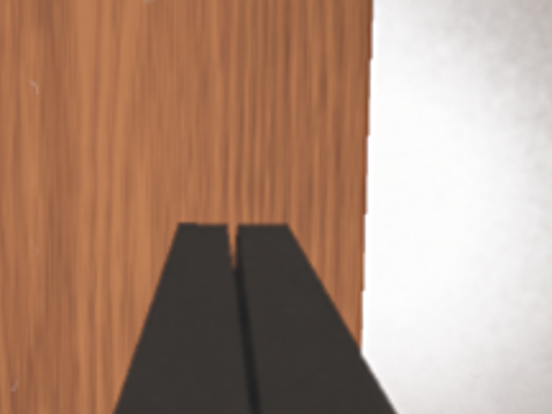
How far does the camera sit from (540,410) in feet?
1.292

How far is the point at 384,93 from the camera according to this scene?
374mm

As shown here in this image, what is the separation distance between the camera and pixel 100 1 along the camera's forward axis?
0.375m

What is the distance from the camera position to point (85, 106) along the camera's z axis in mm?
384

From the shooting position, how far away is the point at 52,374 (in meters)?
0.409

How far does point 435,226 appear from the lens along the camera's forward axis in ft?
1.255

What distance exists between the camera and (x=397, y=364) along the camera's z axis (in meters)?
0.395

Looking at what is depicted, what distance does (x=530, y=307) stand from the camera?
38.6 centimetres

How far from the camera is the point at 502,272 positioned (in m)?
0.384
